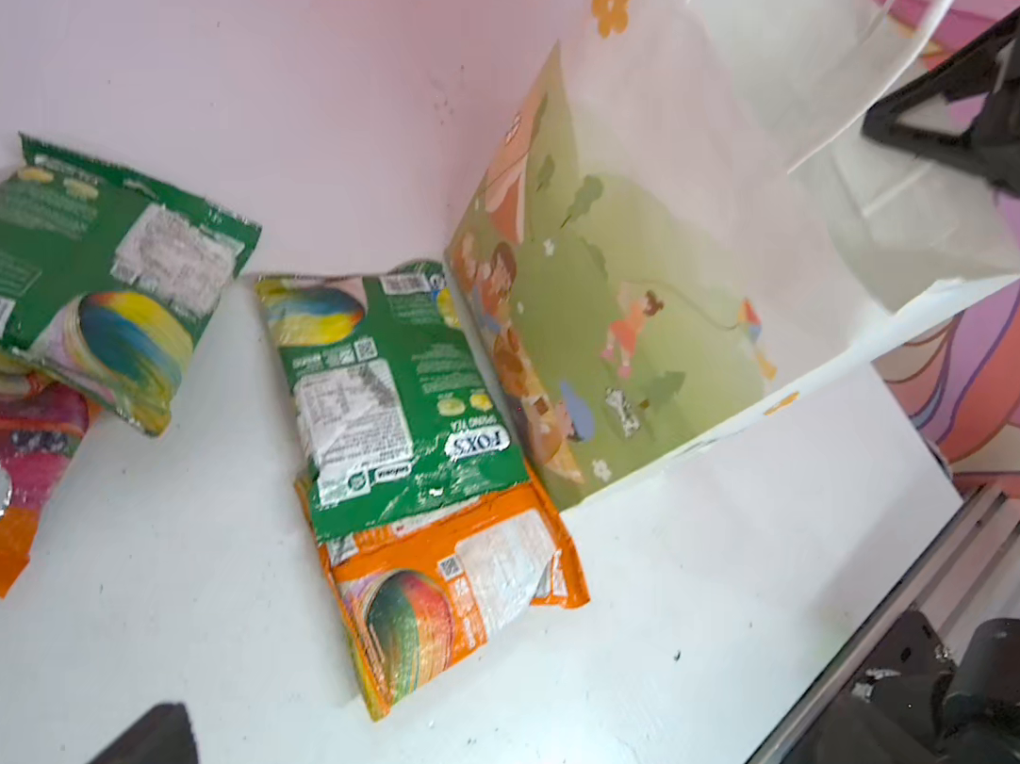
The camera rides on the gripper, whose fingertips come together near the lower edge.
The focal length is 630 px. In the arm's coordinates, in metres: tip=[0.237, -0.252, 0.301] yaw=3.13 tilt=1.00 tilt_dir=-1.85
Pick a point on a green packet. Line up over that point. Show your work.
Green packet: pixel (400, 396)
Spot straight below the gripper: (280, 740)
Error right in the image ≈ 0.042 m
Error up in the image ≈ 0.175 m
Image right, in the arm's axes = (cos(yaw), sin(yaw)) = (cos(3.13), sin(3.13)) = (-1.000, 0.012)
Image up, in the arm's axes = (-sin(yaw), cos(yaw)) = (-0.012, -1.000)
Move = error right × image right + error up × image up = 0.042 × (-1.000, 0.012) + 0.175 × (-0.012, -1.000) = (-0.044, -0.174) m
Target = tip + move = (0.237, -0.252) + (-0.044, -0.174) = (0.193, -0.426) m
Length of the move = √((-0.044)² + (-0.174)²) = 0.179 m
Lined up already (within 0.02 m)? 0.179 ≥ 0.02, so no
